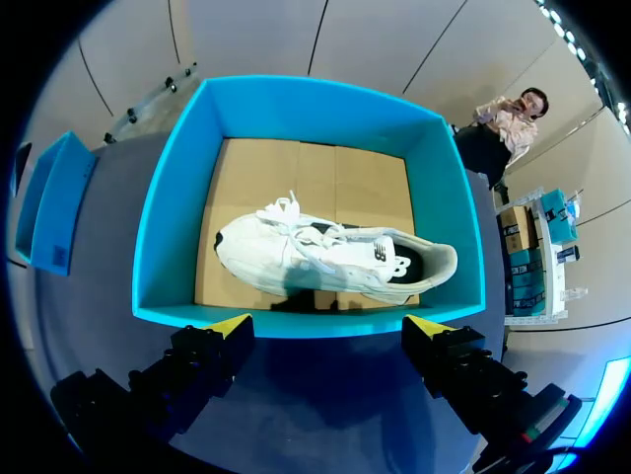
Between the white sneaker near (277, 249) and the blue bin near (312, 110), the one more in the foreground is the white sneaker.
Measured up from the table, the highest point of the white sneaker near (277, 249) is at 0.116 m.
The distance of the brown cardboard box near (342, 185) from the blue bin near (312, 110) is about 0.135 m.
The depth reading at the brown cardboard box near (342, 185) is 0.338 m.
